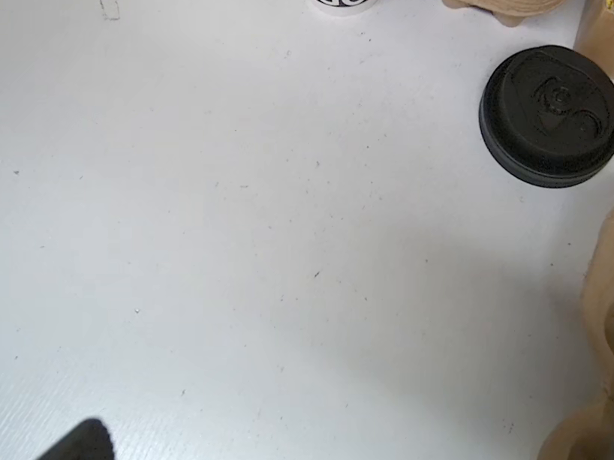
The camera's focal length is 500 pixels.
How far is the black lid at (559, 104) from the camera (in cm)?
30.7
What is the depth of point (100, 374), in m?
0.285
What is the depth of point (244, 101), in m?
0.347
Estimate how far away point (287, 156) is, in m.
0.331
